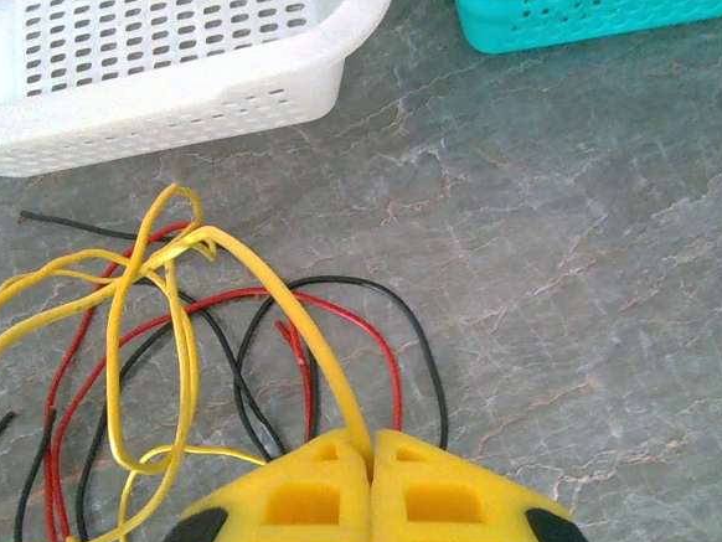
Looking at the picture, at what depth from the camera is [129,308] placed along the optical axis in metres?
0.261

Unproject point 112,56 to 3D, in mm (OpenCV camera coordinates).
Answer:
(-143, -124, 281)

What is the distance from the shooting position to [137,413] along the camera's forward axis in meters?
0.250

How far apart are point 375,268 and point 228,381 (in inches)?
3.67

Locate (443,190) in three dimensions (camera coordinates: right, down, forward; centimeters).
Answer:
(4.2, -4.1, 24.7)

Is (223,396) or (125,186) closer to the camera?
(223,396)

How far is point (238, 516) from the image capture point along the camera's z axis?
0.063 m

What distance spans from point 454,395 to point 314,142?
0.150 m

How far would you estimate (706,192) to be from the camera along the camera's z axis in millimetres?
229

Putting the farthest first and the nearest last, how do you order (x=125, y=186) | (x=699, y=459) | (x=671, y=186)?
1. (x=125, y=186)
2. (x=671, y=186)
3. (x=699, y=459)

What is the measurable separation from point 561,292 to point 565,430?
65 mm

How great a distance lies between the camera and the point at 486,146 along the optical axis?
9.77 inches

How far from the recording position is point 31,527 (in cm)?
24.7

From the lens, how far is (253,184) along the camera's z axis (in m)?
0.263

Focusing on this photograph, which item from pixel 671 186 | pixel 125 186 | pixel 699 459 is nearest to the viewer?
pixel 699 459

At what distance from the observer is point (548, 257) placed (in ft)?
0.769

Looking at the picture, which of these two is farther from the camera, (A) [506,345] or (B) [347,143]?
(B) [347,143]

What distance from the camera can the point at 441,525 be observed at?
60 mm

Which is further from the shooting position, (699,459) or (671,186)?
(671,186)

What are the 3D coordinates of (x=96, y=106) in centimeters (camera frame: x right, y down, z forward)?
(-8.7, -5.4, 16.1)

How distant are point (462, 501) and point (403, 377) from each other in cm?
16.4

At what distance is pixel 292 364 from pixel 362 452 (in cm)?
16.7

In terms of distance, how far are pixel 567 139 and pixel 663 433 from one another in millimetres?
147
